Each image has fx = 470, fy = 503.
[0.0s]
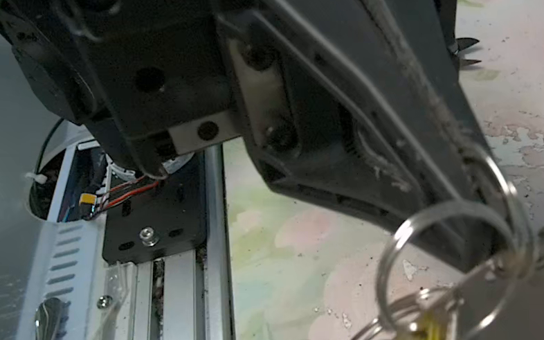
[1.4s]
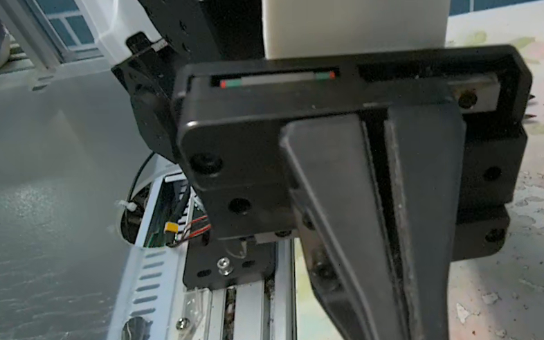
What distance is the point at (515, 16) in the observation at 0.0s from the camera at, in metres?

0.462 metres.

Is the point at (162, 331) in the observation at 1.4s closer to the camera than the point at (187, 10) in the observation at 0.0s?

No.

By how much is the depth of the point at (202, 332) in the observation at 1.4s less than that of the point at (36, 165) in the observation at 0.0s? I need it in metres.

0.115 metres.

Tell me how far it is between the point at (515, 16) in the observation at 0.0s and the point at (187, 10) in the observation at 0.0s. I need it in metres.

0.460 metres.

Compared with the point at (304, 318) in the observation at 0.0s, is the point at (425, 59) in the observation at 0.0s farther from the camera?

No.

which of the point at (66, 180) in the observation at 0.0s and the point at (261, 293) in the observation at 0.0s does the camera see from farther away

The point at (66, 180) in the observation at 0.0s.

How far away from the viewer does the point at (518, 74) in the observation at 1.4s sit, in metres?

0.118 metres.

